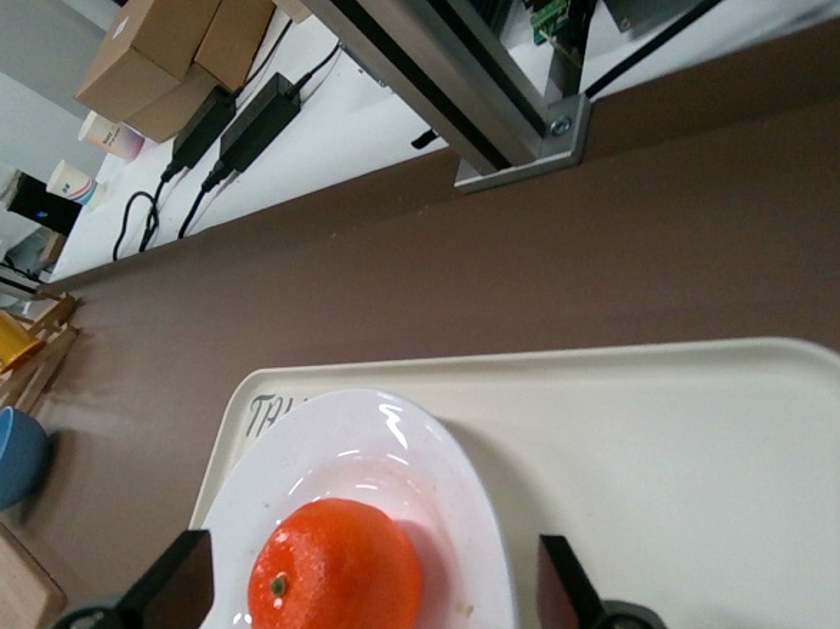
Relative to the gripper, where exactly is the tray seen at <700, 471>: left/right, above/below, ahead/behind? [metres]
0.111 metres to the right, 0.012 metres up, 0.030 metres forward

distance gripper fingertips→the orange seen at <334, 593>? [metres]
~0.057 metres

Is my end effector aligned on the plate seen at <365, 446> inside 0.04 metres? (Y/N)
Y

